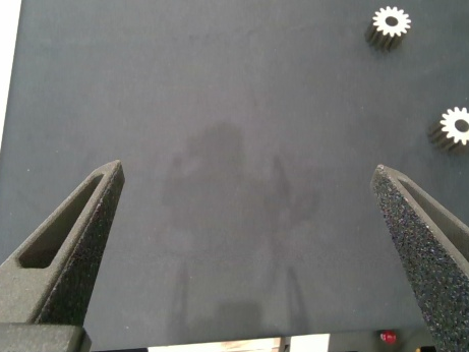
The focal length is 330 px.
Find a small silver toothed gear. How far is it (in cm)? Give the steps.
Location: (389, 26)
Edges: (372, 20), (404, 36)
Size in the image = √((404 - 372)² + (36 - 20)²) = 36 px
Physical size ≈ 4.1 cm
Distance from the camera = focal length · physical size / size in the image = 330 · 4.1 / 36 = 37.6 cm
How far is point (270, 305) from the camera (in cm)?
31.6
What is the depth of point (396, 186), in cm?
10.8
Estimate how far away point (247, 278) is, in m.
0.324
